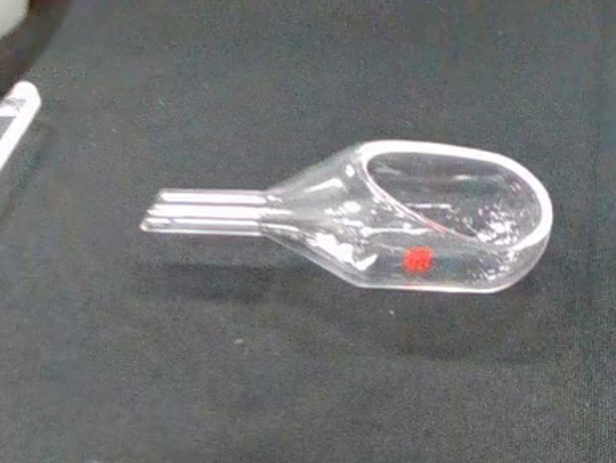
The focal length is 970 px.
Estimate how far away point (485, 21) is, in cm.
32.7
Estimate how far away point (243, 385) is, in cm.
24.8
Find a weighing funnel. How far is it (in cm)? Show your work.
Position in the image: (399, 214)
Opposite edges: (155, 198), (552, 226)
Size in the image = sqrt((552 - 155)**2 + (226 - 198)**2) = 398 px
True size ~ 11.8 cm
Depth = focal length * true size / size in the image = 970 * 11.8 / 398 = 28.8 cm
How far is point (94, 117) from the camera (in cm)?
33.1
